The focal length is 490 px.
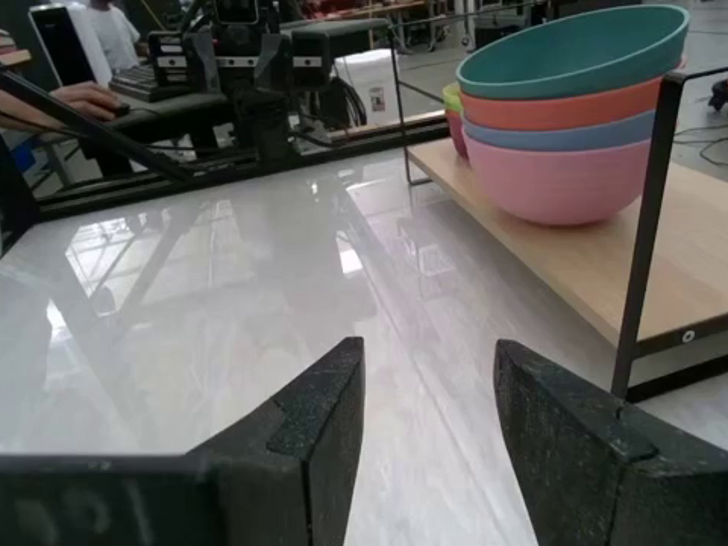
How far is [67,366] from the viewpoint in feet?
1.337

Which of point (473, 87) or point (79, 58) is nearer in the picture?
point (473, 87)

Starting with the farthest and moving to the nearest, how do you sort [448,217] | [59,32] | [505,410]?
[59,32] > [448,217] > [505,410]

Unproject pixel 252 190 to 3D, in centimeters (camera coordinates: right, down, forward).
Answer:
(-15.7, -11.7, 70.3)

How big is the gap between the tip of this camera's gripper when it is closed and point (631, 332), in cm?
19.5

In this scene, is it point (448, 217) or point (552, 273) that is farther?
point (448, 217)

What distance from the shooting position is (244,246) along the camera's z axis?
0.553m

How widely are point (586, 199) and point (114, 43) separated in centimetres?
181.4

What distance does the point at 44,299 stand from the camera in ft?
1.679

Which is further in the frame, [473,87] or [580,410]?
[473,87]

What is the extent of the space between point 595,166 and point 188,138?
90.5 centimetres

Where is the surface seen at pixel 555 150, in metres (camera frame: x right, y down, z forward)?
(0.126, -0.080, 0.317)

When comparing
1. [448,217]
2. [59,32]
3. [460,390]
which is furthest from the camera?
[59,32]

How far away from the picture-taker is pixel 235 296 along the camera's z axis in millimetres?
462

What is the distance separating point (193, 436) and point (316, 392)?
0.278m

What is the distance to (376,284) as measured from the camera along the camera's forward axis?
1.458ft

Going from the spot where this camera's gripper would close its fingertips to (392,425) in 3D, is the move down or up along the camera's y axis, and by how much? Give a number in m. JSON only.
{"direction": "down", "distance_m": 0.075}

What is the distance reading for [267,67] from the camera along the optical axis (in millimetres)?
517

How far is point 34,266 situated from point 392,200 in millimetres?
428

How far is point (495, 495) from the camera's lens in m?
0.252

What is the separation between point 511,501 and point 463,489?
2.6 centimetres

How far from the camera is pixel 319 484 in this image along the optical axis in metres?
0.066

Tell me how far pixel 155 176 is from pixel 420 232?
1.469ft

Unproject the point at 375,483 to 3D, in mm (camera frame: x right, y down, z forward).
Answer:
(6, 116, 269)

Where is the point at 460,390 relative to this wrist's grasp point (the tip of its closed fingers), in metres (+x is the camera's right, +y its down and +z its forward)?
(0.048, 0.057, 0.210)

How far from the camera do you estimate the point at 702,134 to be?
9.858ft

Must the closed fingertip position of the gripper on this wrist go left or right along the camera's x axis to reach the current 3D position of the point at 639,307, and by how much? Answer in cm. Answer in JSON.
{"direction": "right", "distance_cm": 12.7}
